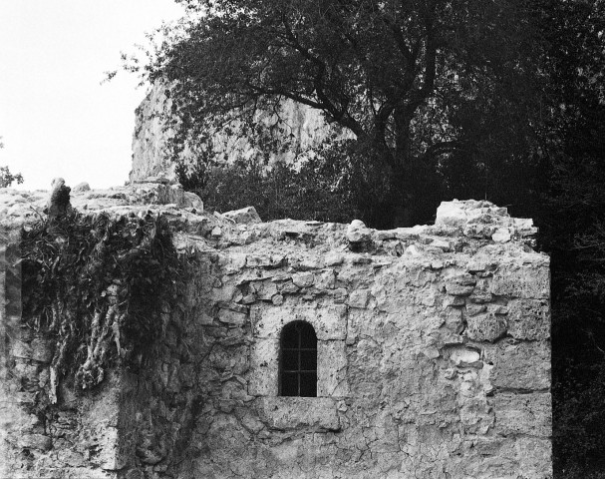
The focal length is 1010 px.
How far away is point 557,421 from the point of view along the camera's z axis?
14.3 meters

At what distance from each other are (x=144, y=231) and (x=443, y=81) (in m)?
11.6

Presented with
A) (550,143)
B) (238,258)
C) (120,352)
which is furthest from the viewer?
(550,143)

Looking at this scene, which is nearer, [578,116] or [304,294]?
[304,294]

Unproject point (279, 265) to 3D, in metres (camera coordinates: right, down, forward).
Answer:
(-0.22, 0.25, 9.64)

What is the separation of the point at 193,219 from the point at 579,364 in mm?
7450

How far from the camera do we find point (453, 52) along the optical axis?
18750 millimetres

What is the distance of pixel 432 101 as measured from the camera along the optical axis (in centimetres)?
1998

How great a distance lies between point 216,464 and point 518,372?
9.62 feet

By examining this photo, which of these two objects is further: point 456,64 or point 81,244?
point 456,64

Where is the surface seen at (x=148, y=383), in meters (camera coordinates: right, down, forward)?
(-1.34, 1.25, 8.73)

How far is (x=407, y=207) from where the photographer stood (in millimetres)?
18047

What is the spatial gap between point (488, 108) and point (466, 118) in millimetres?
446

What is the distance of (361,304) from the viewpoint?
9461mm

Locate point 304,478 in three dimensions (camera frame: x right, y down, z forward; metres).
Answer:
(0.02, 2.20, 9.28)

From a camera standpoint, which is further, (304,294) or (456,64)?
(456,64)

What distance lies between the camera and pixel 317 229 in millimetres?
10000

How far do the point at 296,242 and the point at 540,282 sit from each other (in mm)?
2371

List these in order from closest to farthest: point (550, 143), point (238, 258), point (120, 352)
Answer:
point (120, 352)
point (238, 258)
point (550, 143)

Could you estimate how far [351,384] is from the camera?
9375 millimetres

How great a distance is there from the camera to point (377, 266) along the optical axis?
9.55m

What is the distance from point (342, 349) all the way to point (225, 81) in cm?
1052

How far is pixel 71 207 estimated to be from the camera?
8719mm
